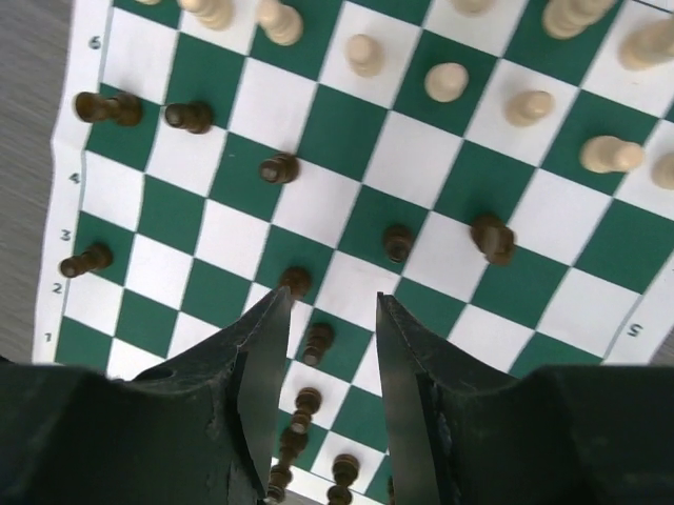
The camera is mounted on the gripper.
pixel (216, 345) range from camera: 9.3 cm.
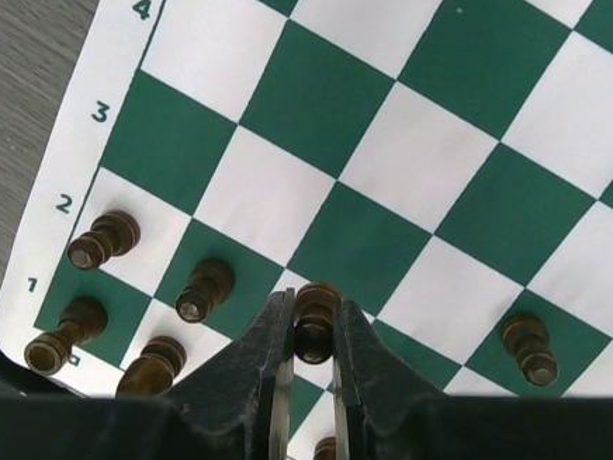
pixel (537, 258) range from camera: 17.9 cm.
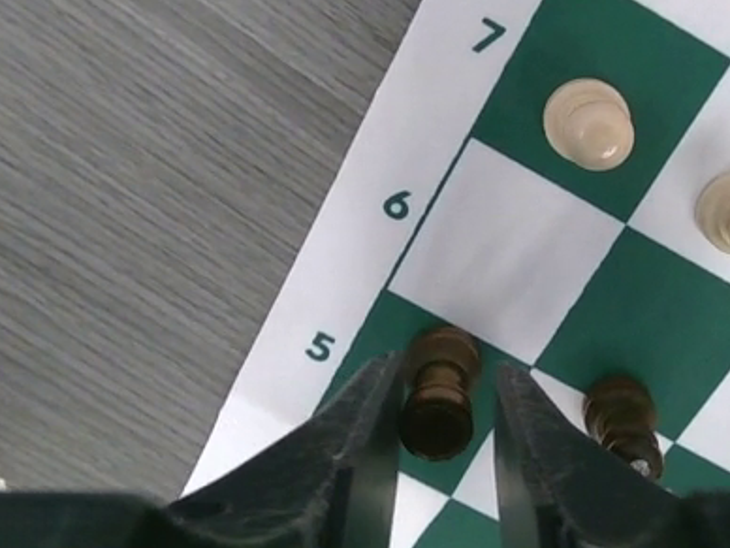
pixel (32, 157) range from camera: 16.6 cm.
